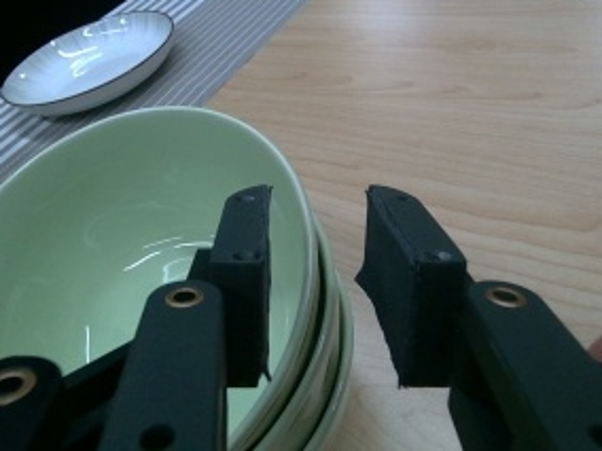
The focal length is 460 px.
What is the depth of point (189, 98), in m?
0.407
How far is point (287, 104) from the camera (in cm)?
36.2
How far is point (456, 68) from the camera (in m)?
0.340
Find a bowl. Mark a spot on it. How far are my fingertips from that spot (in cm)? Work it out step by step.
Where the fingertips would meet: at (317, 232), depth ≈ 11.2 cm
Bowl: at (98, 60), depth ≈ 50.9 cm
Forward = object depth - fingertip depth = 50.9 - 11.2 = 39.7 cm
Right of the fingertips ≈ -21.0 cm
Down from the fingertips ≈ -16.2 cm
Straight-line distance = sqrt(forward^2 + right^2 + down^2) = sqrt(39.7^2 + (-21.0)^2 + (-16.2)^2) = 47.7 cm
